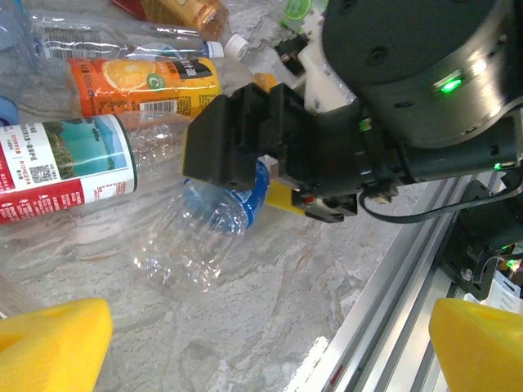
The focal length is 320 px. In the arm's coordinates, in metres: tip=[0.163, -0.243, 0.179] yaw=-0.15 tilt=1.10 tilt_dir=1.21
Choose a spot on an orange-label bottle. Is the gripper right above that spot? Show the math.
Orange-label bottle: pixel (143, 84)
Spot straight below the gripper: (182, 376)
Gap right in the image ≈ -0.073 m
Gap up in the image ≈ 0.206 m
Image right, in the arm's axes = (cos(yaw), sin(yaw)) = (cos(-0.15), sin(-0.15)) = (0.989, -0.149)
Image up, in the arm's axes = (-sin(yaw), cos(yaw)) = (0.149, 0.989)
Move = gap right * image right + gap up * image up = -0.073 * (0.989, -0.149) + 0.206 * (0.149, 0.989) = (-0.042, 0.215) m
Goal = tip + move = (0.163, -0.243) + (-0.042, 0.215) = (0.121, -0.028) m
Distance to move = sqrt((-0.042)^2 + 0.215^2) = 0.219 m
Lined up (within 0.02 m)? 0.219 >= 0.02, so no
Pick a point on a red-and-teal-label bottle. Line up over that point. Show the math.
Red-and-teal-label bottle: pixel (64, 163)
Spot straight below the gripper: (182, 376)
Gap right in the image ≈ -0.102 m
Gap up in the image ≈ 0.111 m
Image right, in the arm's axes = (cos(yaw), sin(yaw)) = (cos(-0.15), sin(-0.15)) = (0.989, -0.149)
Image up, in the arm's axes = (-sin(yaw), cos(yaw)) = (0.149, 0.989)
Move = gap right * image right + gap up * image up = -0.102 * (0.989, -0.149) + 0.111 * (0.149, 0.989) = (-0.084, 0.125) m
Goal = tip + move = (0.163, -0.243) + (-0.084, 0.125) = (0.079, -0.118) m
Distance to move = sqrt((-0.084)^2 + 0.125^2) = 0.151 m
Lined up already (within 0.02 m)? 0.151 >= 0.02, so no
